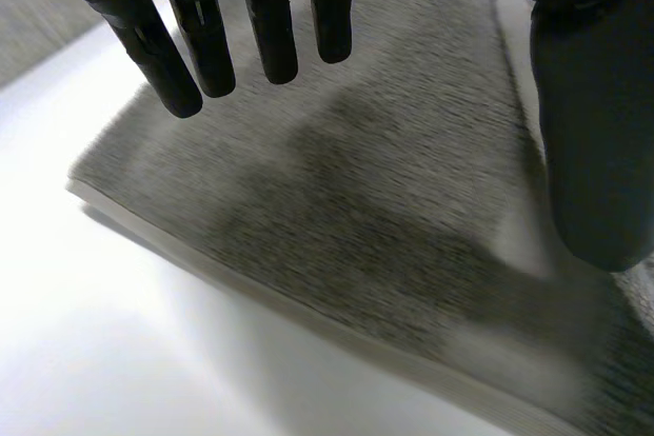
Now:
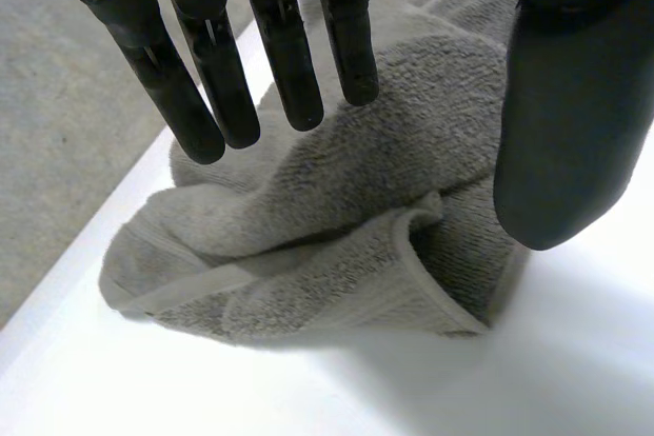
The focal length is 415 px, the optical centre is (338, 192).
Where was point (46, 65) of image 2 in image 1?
out of view
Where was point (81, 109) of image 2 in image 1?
out of view
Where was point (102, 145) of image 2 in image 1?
out of view
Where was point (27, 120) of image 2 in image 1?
out of view
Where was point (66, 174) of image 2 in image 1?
out of view
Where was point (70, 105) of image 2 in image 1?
out of view
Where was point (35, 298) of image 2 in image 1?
out of view
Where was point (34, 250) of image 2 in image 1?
out of view
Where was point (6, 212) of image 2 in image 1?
out of view
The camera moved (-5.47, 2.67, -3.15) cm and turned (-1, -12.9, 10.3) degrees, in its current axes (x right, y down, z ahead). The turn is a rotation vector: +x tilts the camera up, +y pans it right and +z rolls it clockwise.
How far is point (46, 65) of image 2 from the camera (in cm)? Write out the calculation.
In image 1: out of view, so can't triangulate
Estimated depth ≈ 58.7 cm
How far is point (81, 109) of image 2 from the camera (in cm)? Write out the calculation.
In image 1: out of view, so can't triangulate
Estimated depth ≈ 62.1 cm
